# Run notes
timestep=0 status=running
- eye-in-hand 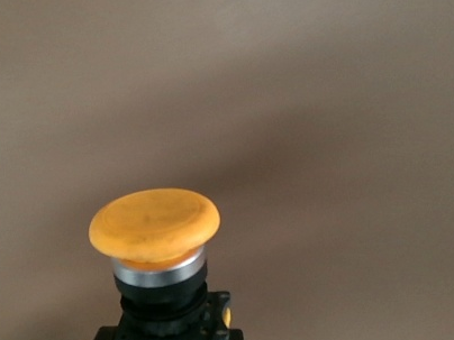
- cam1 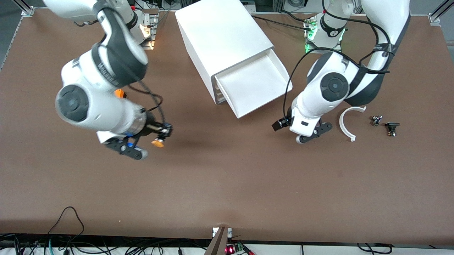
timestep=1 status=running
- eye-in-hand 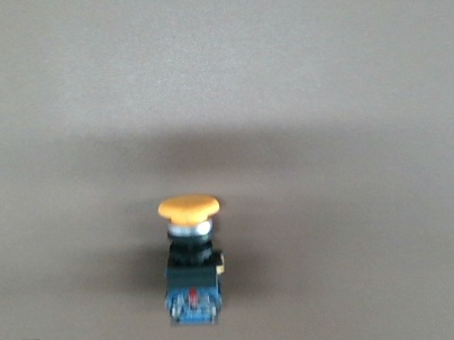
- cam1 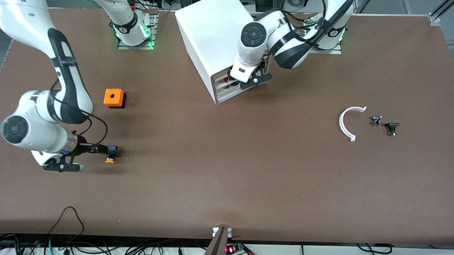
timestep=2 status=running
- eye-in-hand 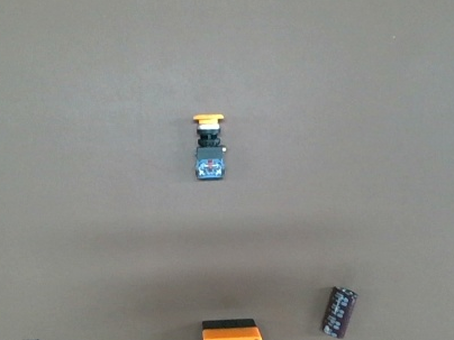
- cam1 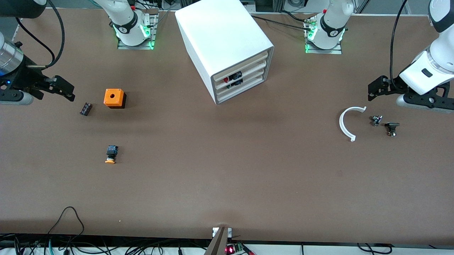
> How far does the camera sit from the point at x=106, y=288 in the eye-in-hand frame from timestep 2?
22.1 inches
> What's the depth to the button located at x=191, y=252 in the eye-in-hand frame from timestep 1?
10.7 inches
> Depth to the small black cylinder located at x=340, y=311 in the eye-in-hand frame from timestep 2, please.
22.2 inches
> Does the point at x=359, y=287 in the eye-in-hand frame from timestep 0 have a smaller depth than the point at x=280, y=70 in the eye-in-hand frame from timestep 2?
Yes
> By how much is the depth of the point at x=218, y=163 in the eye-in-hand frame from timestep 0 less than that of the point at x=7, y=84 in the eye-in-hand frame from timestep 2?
4.0 inches
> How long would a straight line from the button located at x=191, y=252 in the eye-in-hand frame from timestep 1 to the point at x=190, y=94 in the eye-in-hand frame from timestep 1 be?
3.9 inches
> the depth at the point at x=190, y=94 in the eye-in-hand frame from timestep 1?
11.0 inches
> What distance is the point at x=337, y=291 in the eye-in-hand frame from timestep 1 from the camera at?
11.9 inches
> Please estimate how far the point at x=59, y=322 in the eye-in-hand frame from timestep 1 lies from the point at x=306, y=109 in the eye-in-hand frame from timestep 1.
8.9 inches
